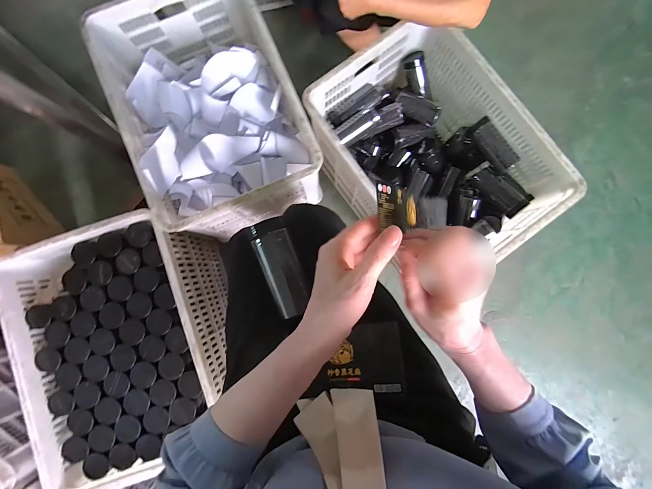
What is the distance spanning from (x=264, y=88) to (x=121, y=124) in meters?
0.363

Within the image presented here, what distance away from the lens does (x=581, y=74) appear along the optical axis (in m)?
0.989

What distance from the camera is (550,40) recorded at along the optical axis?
102.7 centimetres

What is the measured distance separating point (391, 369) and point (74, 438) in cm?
80.0

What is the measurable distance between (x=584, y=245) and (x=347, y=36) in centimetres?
105.8

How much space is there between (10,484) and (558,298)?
1.613 m

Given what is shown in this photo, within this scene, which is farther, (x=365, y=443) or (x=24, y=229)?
(x=24, y=229)

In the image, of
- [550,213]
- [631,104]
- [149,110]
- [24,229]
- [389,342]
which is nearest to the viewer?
[389,342]

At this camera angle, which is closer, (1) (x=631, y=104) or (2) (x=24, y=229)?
(2) (x=24, y=229)

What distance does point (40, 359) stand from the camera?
719 millimetres

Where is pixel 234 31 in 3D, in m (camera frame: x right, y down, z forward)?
(-0.284, -0.661, 0.893)

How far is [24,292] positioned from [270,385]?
0.835 metres

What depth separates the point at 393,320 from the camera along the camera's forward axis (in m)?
0.432

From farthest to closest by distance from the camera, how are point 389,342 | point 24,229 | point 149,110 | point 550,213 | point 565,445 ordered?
1. point 24,229
2. point 149,110
3. point 550,213
4. point 389,342
5. point 565,445

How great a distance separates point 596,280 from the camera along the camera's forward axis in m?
0.995

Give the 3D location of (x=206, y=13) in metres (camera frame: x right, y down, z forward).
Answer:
(-0.339, -0.652, 0.815)

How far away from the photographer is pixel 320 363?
29.7cm

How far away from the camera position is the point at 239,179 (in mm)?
792

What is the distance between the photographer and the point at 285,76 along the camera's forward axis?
2.307 ft

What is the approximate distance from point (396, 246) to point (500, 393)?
20.1 cm

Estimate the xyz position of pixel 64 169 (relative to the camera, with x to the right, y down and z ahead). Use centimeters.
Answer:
(-91.3, -26.2, 100.9)

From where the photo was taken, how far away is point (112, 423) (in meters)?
0.691

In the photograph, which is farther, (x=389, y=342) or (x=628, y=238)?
(x=628, y=238)
